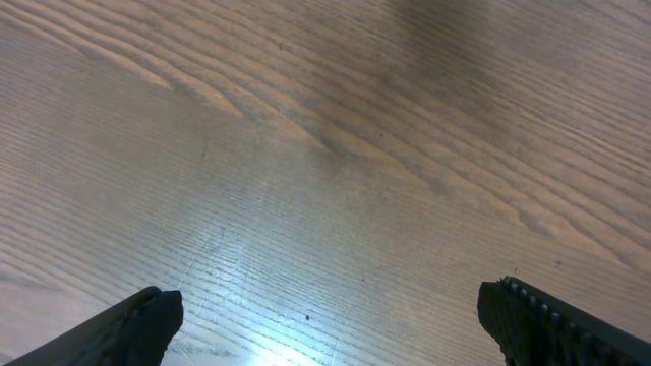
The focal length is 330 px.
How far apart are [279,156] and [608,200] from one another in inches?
10.95

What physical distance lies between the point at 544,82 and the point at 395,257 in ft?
0.628

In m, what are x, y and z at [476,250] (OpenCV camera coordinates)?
(0.122, 0.055, 0.272)

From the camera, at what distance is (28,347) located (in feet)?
0.857

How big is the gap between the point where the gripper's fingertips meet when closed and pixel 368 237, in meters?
0.177

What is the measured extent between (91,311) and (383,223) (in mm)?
246

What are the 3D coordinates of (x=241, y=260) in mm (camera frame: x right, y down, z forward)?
(-70, 62, 266)

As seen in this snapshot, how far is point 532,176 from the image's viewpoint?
273 mm

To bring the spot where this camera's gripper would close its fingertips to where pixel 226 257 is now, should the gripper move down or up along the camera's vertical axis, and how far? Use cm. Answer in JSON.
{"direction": "down", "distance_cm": 2.6}

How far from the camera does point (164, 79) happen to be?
0.859 ft

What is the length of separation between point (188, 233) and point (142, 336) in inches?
7.69

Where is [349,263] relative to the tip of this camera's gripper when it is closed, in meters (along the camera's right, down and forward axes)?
(0.018, 0.031, 0.173)

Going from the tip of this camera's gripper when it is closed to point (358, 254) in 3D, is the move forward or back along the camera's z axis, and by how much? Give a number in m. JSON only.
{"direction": "forward", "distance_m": 0.174}

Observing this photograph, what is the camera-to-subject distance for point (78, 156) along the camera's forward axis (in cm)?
26.1

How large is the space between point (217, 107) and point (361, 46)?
12.6 centimetres

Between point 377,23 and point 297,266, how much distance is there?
0.208m

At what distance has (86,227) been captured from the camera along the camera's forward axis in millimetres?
261

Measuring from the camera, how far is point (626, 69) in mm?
275

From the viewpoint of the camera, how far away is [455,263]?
0.271 meters

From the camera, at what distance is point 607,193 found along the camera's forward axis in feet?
0.902

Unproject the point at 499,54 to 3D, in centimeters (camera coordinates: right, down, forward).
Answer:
(14.1, -10.7, 27.1)

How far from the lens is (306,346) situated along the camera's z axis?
0.879 ft
